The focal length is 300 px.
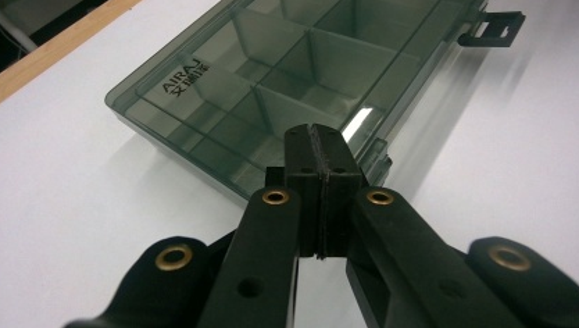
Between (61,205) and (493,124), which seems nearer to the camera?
(493,124)

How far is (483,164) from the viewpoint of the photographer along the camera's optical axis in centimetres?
15.2

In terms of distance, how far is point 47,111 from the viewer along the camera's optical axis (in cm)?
23.6

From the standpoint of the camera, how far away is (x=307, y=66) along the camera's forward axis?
0.178m

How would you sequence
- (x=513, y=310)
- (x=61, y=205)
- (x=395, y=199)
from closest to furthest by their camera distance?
(x=513, y=310), (x=395, y=199), (x=61, y=205)

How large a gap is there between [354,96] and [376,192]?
0.114 meters

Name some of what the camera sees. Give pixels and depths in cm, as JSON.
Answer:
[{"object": "box", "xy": [274, 74], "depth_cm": 15.7}]

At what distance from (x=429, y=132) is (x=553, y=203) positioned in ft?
0.207

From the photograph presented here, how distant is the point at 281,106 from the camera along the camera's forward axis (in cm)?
14.8

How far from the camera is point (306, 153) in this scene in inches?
3.82

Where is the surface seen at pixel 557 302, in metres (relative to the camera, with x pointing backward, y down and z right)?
(-0.051, 0.023, 0.046)

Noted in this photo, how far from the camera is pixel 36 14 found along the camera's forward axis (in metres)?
1.232

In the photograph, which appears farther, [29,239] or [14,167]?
[14,167]

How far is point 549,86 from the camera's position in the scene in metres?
0.170

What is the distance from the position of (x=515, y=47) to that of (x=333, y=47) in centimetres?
12.3

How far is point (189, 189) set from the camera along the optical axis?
0.174 m

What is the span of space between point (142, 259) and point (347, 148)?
66 mm

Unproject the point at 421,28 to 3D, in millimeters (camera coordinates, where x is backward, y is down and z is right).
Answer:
(-146, -66, 65)
